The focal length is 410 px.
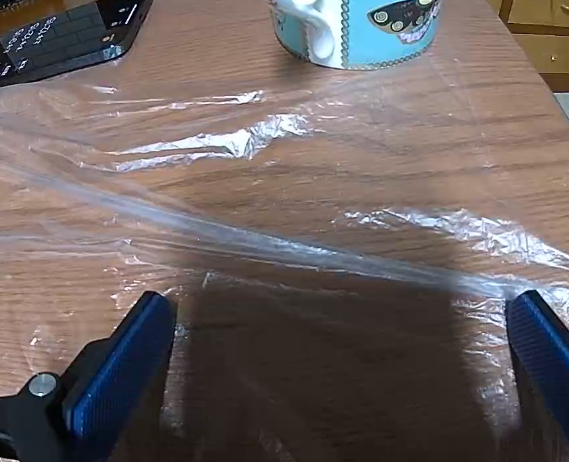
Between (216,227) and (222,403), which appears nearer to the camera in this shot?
(222,403)

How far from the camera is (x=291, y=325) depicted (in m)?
0.114

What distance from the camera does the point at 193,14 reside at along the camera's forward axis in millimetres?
202

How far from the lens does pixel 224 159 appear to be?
0.146 metres

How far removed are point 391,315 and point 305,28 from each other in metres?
0.118

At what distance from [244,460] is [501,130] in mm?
145

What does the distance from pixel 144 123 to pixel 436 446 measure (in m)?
0.157

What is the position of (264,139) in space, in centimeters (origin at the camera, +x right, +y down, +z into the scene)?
(-0.8, -3.4, 14.9)

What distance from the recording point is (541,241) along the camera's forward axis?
0.373 ft

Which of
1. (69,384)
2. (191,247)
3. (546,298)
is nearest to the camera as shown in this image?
(69,384)

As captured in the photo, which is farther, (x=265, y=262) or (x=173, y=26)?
(x=173, y=26)

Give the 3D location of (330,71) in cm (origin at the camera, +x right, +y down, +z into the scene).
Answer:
(1.9, -6.8, 16.4)

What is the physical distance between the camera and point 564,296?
10.4 centimetres

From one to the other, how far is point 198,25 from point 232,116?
0.079 metres

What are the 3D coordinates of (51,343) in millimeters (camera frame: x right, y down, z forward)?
(-80, 40, 119)

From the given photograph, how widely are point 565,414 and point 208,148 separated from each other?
141mm

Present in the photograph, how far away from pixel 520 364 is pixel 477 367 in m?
0.013

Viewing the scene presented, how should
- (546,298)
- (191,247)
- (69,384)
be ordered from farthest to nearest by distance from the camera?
(191,247) > (546,298) > (69,384)

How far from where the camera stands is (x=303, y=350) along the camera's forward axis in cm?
11.0

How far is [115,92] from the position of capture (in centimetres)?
17.6

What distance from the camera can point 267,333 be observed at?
0.114 metres

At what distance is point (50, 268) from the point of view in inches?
5.25

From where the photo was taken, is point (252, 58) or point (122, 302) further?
point (252, 58)
